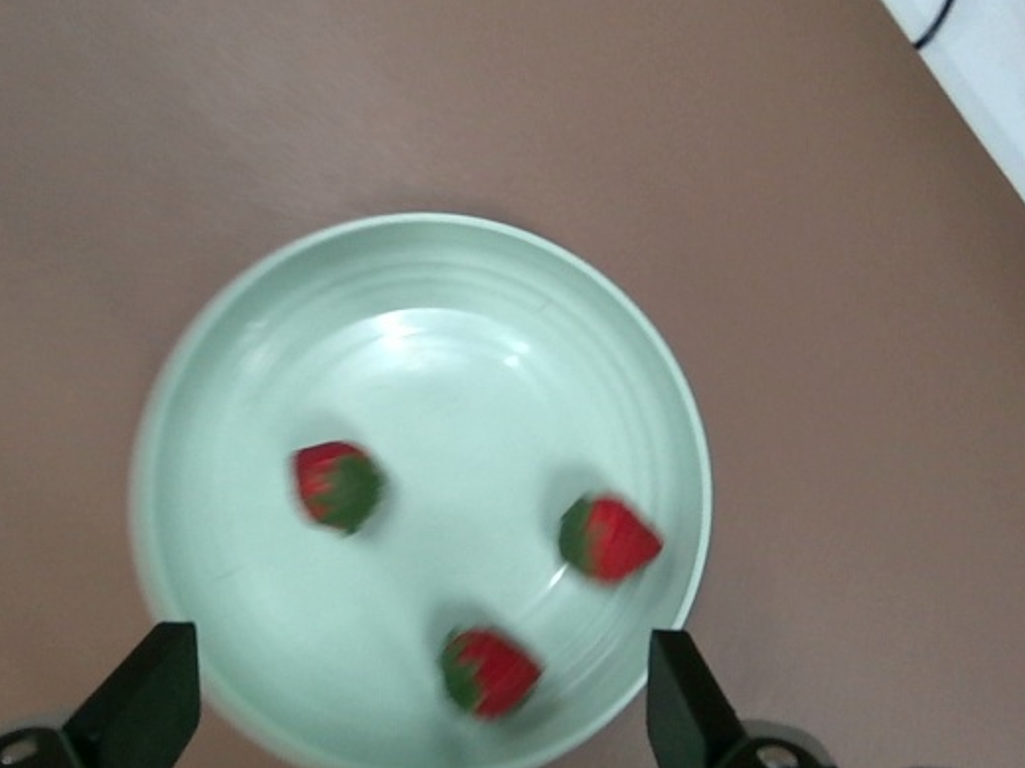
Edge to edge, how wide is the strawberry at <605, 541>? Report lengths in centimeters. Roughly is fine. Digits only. 3
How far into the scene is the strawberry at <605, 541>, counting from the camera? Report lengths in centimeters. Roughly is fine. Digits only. 26
